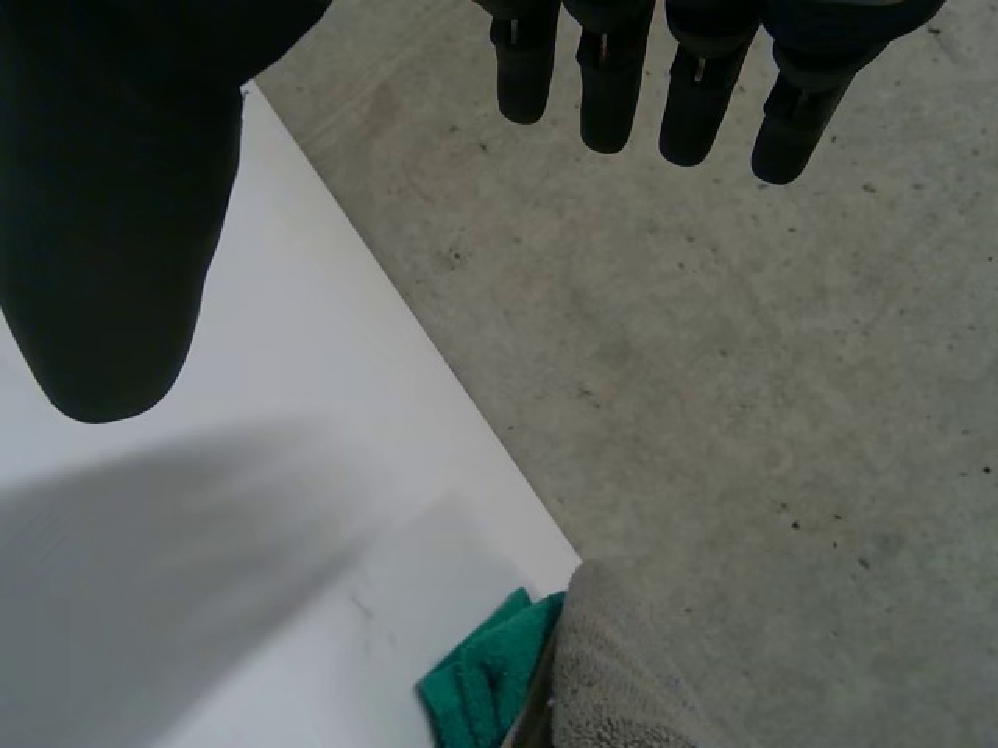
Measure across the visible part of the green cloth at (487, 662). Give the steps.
Real span ≈ 3.6 cm
Edges: (458, 645), (528, 686)
Apparent span = sqrt((528 - 458)^2 + (686 - 645)^2) = 81 px
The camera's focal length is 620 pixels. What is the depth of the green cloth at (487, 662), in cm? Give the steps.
Depth = focal length * real span / apparent span = 620 * 3.6 / 81 = 27.6 cm
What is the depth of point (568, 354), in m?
0.657
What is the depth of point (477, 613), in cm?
39.2
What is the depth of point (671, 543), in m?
0.653
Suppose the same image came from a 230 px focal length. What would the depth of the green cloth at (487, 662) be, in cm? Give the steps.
Depth = focal length * real span / apparent span = 230 * 3.6 / 81 = 10.2 cm
